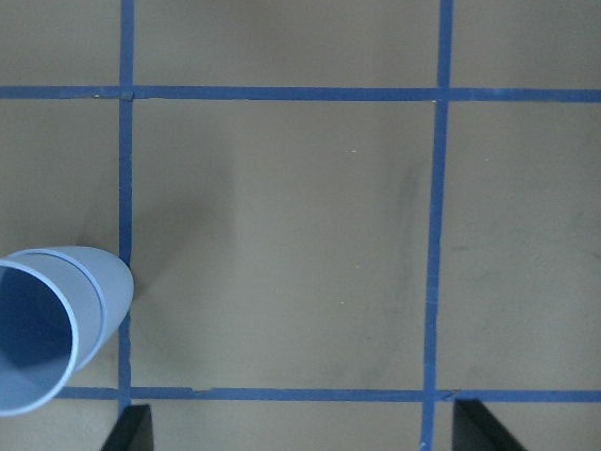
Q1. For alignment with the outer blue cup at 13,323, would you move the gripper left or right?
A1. left

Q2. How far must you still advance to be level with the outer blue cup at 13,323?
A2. 163 mm

